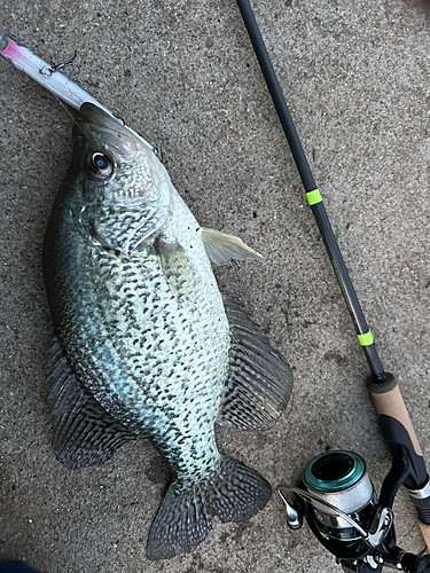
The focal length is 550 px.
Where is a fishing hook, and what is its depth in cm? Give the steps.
Pixel: (61, 65)
Opposite edges: (40, 71), (79, 65)
Span in the image = √((79 − 40)² + (71 − 65)²) = 39 px
Physical span ≈ 2.6 cm
Distance = focal length × physical span / span in the image = 550 × 2.6 / 39 = 36.7 cm
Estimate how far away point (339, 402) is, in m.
0.42
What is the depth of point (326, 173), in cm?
41.1
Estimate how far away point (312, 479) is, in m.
0.39
